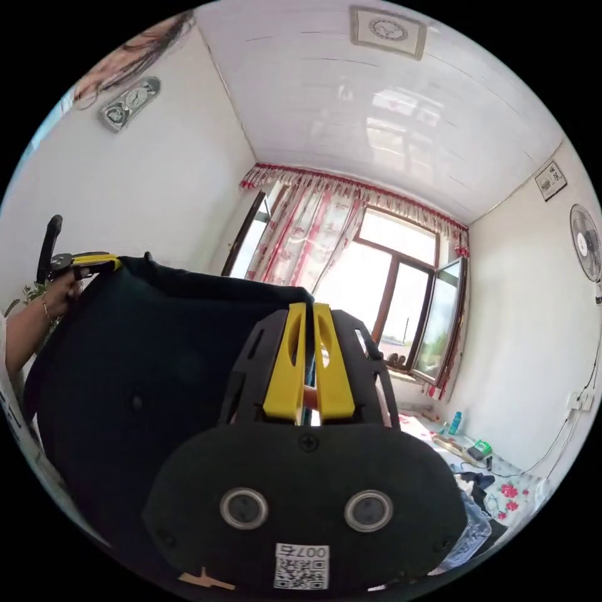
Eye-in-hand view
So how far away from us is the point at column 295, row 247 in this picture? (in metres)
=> 1.903 metres.
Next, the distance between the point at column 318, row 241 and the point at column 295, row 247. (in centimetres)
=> 26.3 centimetres.
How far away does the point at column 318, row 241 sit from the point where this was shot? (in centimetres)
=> 188.6 centimetres.
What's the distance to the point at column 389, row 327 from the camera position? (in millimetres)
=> 1885 millimetres.
